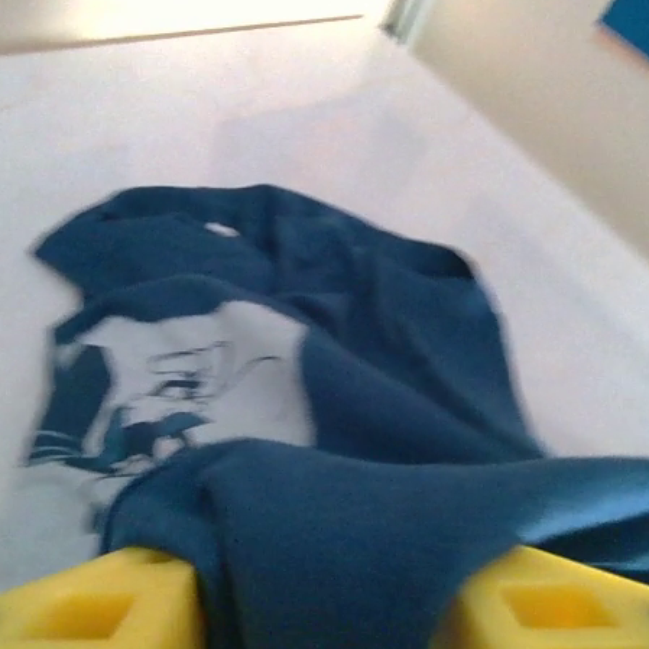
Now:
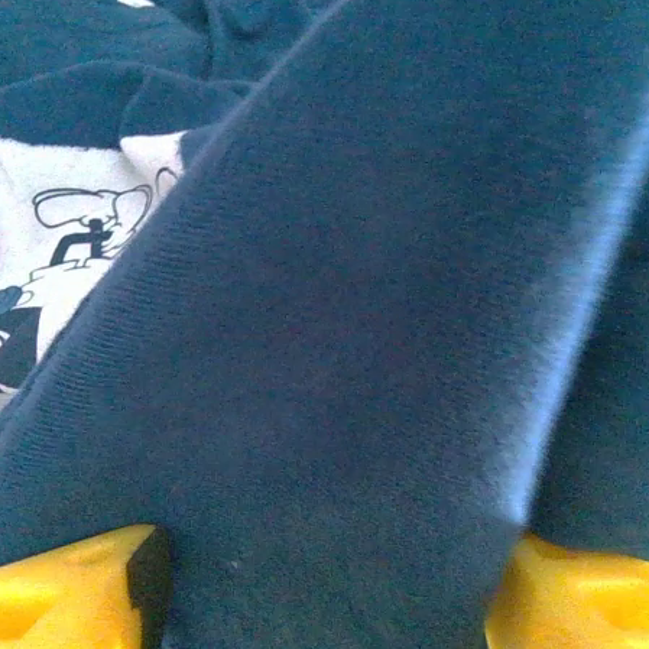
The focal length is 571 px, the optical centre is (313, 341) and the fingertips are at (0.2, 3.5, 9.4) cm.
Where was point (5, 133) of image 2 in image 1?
[130, 316]
